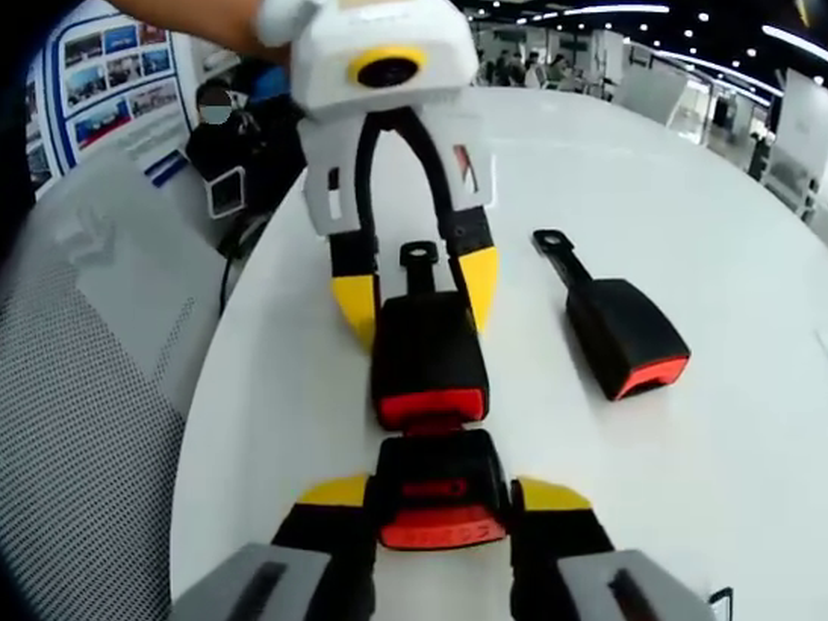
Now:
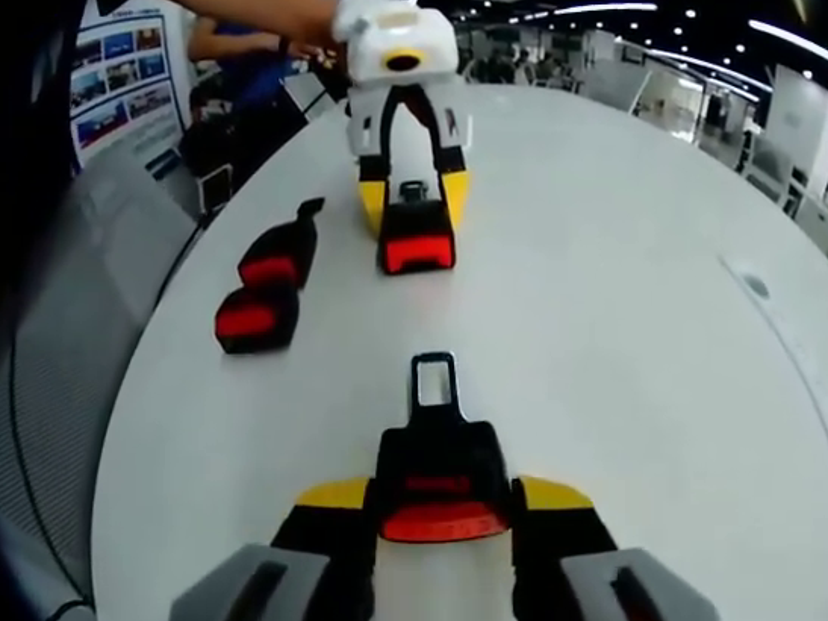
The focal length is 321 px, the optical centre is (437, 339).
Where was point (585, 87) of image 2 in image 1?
[616, 94]
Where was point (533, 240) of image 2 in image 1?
[708, 333]
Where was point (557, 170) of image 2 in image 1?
[673, 218]
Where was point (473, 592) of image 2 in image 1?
moved
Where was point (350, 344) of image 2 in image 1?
hidden
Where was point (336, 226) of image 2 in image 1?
hidden
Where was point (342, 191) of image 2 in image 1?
hidden
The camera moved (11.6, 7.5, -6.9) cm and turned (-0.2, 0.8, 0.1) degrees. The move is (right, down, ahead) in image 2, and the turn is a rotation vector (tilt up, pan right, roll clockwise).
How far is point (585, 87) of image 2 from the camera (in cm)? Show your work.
Match in image 1: (616, 94)
Lens distortion: too large to triangulate
Estimated depth: about 114.3 cm
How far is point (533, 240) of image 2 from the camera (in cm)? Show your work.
Match in image 1: (708, 333)
Lens distortion: too large to triangulate
Estimated depth: about 24.2 cm
